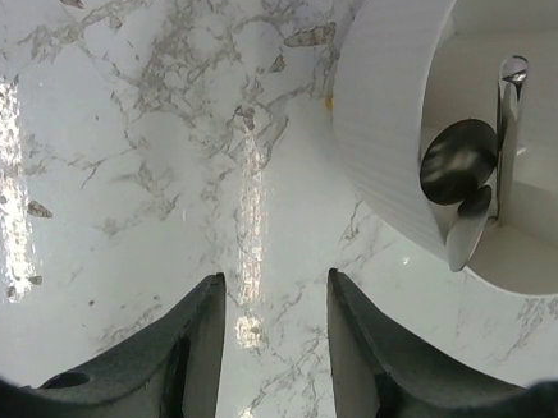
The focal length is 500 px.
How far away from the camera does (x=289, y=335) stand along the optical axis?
0.28 meters

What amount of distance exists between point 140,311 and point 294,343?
0.09 meters

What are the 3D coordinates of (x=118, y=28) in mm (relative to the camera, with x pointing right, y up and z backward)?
(-68, 76, -213)

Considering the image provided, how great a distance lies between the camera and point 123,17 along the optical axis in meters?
0.21

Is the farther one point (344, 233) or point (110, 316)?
point (344, 233)

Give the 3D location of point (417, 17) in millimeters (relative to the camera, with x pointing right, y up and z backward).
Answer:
(46, 63, -167)

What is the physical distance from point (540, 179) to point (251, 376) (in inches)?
7.16

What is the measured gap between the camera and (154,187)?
0.24m

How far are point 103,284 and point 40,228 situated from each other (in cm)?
3.9

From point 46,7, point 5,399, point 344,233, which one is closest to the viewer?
point 5,399

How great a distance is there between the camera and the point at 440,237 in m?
0.18

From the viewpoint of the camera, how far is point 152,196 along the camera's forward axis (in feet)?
0.78

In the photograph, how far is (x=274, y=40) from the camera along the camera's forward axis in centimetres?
23.5

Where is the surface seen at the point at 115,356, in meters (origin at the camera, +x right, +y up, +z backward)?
(-0.028, -0.025, -0.086)

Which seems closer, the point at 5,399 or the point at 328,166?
the point at 5,399

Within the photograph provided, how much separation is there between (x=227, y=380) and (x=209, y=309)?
0.18 m

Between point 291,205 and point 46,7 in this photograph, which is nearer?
point 46,7

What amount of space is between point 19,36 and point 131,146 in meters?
0.06

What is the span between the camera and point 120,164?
22.9 cm

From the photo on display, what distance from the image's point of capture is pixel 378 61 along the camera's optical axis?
18.3 centimetres

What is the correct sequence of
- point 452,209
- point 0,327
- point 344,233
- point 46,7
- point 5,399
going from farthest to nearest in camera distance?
1. point 344,233
2. point 0,327
3. point 46,7
4. point 452,209
5. point 5,399

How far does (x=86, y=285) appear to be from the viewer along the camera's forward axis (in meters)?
0.24

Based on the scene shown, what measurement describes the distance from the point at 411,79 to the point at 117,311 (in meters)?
0.17
